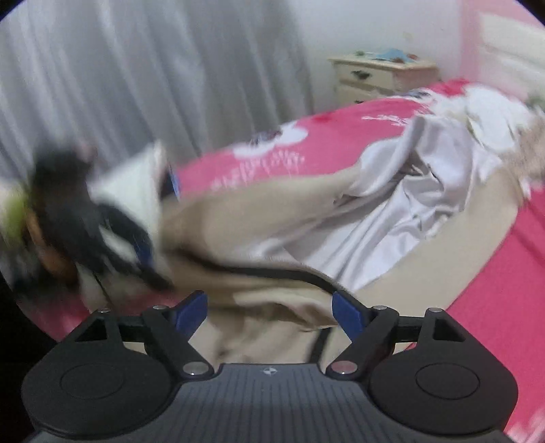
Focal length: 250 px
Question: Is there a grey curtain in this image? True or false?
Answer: true

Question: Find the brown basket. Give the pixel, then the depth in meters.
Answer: no brown basket visible

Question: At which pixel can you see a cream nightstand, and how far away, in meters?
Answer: [378, 78], 1.04 m

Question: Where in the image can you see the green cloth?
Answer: no green cloth in this image

